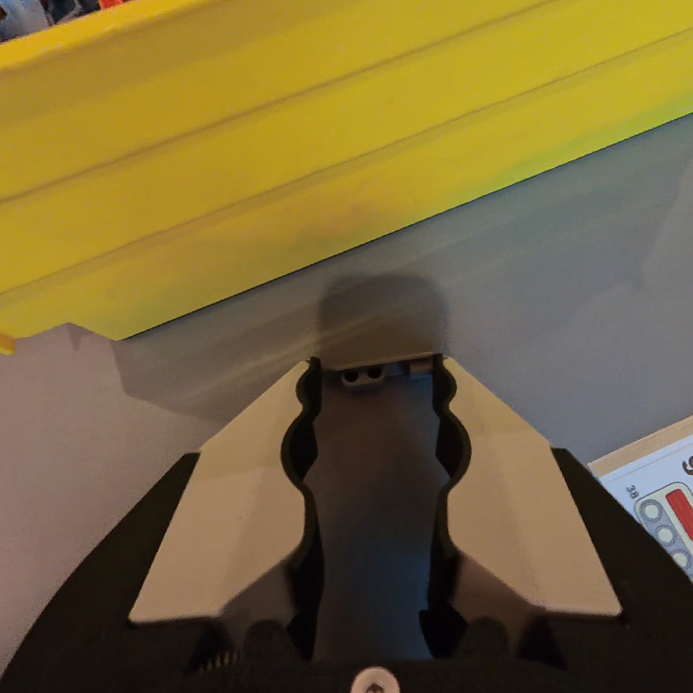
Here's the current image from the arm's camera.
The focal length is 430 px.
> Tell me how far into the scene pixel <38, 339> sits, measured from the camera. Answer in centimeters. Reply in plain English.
I'd estimate 17.5 centimetres.
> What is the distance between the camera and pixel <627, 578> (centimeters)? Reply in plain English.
It's about 5.9 centimetres away.
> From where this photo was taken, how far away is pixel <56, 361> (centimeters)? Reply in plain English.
Around 17.1 centimetres.
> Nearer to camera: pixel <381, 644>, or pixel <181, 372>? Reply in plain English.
Pixel <381, 644> sits closer.
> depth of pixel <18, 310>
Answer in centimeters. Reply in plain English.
It's about 13.0 centimetres away.
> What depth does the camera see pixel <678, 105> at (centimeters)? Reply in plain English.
Looks like 16.8 centimetres.
